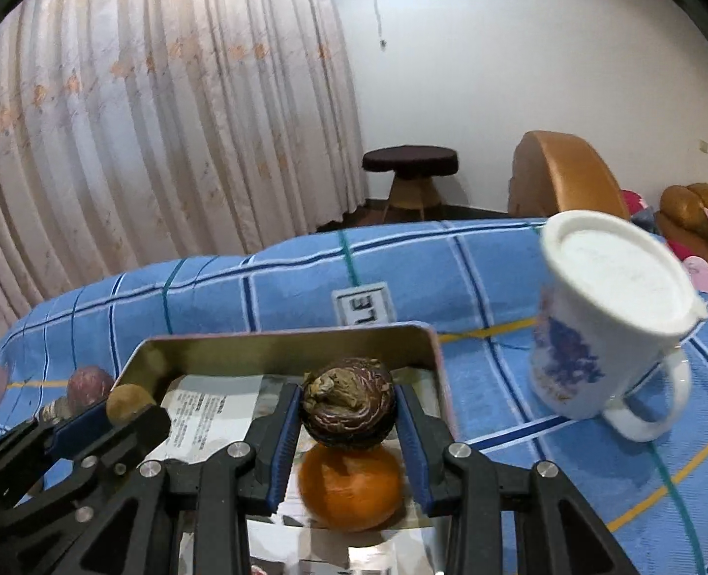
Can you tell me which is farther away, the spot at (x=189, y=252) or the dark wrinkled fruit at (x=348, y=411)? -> The spot at (x=189, y=252) is farther.
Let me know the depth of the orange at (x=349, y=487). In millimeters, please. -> About 101 mm.
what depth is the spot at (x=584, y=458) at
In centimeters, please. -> Approximately 11.5 cm.
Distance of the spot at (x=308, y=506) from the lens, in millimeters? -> I'd say 104 mm.
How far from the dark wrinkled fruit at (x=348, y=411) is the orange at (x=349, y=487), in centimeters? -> Straight line: 3.5 cm.
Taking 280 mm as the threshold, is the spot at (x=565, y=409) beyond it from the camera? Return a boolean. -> False
